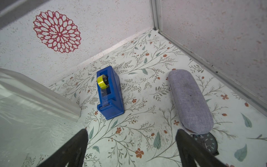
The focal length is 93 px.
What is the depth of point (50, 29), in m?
0.406
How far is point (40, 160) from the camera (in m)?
0.290
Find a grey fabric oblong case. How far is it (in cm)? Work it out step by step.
Location: (189, 99)
Edge pixels: (178, 69), (202, 134)
Size in pixels = √((202 − 178)² + (134 − 69)²) = 69 px
Physical size ≈ 15.3 cm
Depth = focal length × physical size ÷ size in pixels = 93 × 15.3 ÷ 69 = 20.6 cm
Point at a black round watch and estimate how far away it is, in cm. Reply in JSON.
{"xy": [206, 142], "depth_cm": 18.1}
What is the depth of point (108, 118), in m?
0.280
